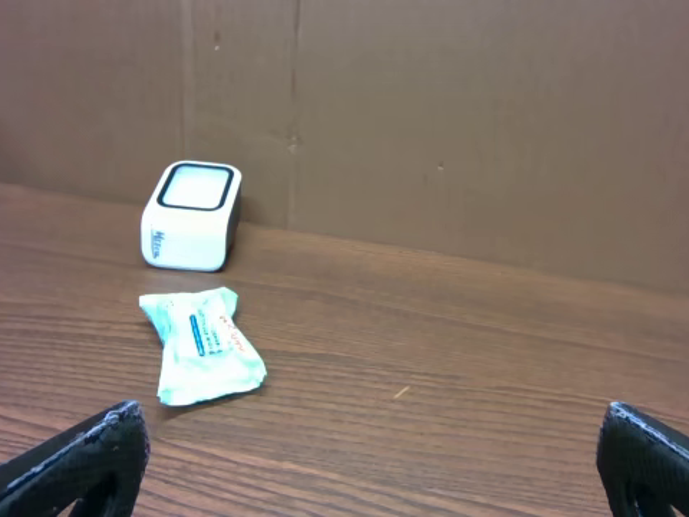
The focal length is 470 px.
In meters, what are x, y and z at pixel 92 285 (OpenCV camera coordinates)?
(-0.249, 0.026, 0.475)

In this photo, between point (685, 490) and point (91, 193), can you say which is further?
point (91, 193)

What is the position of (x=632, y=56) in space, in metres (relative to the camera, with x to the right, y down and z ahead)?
(0.322, -0.225, 0.497)

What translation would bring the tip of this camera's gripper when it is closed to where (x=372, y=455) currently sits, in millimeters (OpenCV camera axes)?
(14, 100, 222)

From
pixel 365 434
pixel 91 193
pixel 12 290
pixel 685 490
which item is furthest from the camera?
pixel 91 193

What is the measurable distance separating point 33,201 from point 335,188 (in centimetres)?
41.1

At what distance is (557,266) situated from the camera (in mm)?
614

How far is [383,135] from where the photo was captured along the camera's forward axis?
58.3 centimetres

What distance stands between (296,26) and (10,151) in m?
0.459

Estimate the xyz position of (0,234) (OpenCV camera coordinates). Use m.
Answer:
(-0.395, -0.027, 0.555)

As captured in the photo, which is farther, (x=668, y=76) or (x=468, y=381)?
(x=668, y=76)

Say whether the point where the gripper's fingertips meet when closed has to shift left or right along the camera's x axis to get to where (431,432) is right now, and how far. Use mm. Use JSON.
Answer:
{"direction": "right", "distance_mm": 59}

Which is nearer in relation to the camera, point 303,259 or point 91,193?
point 303,259

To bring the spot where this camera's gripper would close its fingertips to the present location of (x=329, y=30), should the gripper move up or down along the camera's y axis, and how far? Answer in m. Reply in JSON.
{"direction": "up", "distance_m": 0.301}

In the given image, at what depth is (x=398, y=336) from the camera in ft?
1.466

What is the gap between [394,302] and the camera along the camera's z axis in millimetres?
503

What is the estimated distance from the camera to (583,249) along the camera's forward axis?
598 millimetres

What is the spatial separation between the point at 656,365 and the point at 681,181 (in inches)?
9.68

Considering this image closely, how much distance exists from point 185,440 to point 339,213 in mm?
383

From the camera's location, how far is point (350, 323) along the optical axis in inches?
18.01

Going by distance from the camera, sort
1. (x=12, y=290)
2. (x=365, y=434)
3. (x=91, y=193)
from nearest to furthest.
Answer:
(x=365, y=434)
(x=12, y=290)
(x=91, y=193)

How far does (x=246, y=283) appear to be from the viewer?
1.665 ft

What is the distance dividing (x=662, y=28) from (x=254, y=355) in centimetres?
53.9

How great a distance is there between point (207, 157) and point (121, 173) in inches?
5.28

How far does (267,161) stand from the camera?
62.4cm

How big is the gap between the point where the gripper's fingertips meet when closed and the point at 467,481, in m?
0.249

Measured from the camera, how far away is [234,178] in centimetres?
55.4
